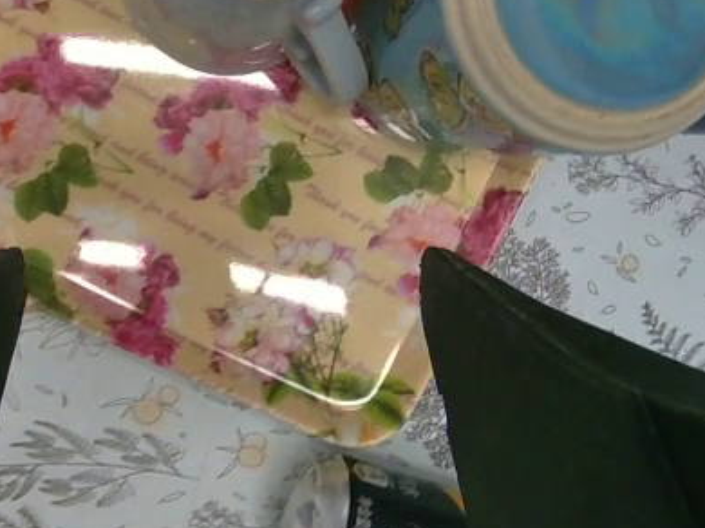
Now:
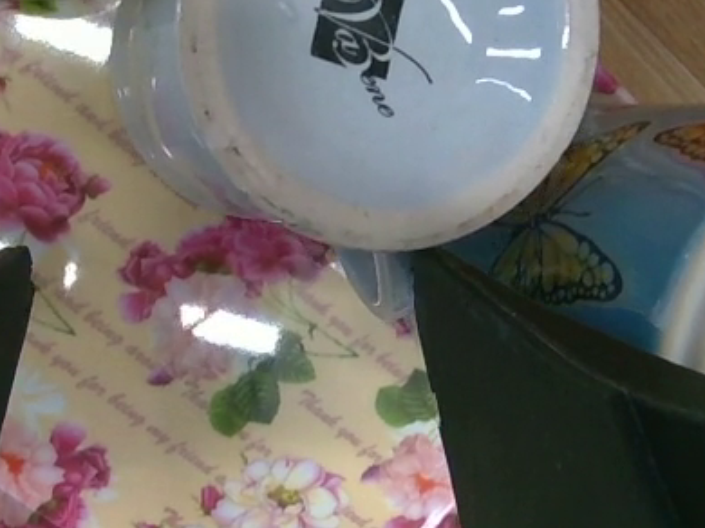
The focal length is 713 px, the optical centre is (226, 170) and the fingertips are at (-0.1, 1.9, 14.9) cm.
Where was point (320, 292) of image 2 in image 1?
[301, 109]
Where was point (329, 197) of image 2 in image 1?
out of view
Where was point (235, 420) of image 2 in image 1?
[262, 216]
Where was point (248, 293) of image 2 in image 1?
[249, 119]
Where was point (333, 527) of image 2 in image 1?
[355, 289]
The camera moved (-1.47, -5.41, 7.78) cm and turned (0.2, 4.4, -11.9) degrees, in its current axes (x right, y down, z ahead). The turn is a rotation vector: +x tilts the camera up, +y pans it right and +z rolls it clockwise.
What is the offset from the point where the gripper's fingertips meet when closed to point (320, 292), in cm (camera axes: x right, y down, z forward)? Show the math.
Match in image 1: (301, 109)
Lens distortion: small
With the camera's turn undone = (301, 109) rotated by (-0.2, -4.4, 11.9) degrees = (257, 123)
Disparity in y = 123 - 292 = -169 px
Pixels from centre = 123 - 170 = -47 px
Depth = (focal length * move down - pixels from centre * move ahead) / disparity = (713 * (-5.41) - (-47) * 7.78) / (-169) = (-3857.33 - (-365.66)) / (-169) = -3491.67 / (-169) = 20.7 cm
Right of the camera = (x - centre x) * depth / focal length = (320 - 226) * 20.7 / 713 = 2.7 cm
Down from the camera = (y - centre y) * depth / focal length = (292 - 170) * 20.7 / 713 = 3.5 cm
From the fingertips = (right, down, depth) - fingertips = (2.7, 3.5, 20.7) - (-0.1, 1.9, 14.9) = (2.8, 1.6, 5.8) cm
Between the fingers? no
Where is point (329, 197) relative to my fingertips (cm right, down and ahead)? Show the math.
Match in image 1: out of view, so can't triangulate
Estimated depth: about 10.7 cm
Right of the camera = (x - centre x) * depth / focal length = (329 - 226) * 10.7 / 713 = 1.5 cm
Down from the camera = (y - centre y) * depth / focal length = (197 - 170) * 10.7 / 713 = 0.4 cm
From the fingertips = (right, down, depth) - fingertips = (1.5, 0.4, 10.7) - (-0.1, 1.9, 14.9) = (1.6, -1.5, -4.2) cm
Between the fingers? no
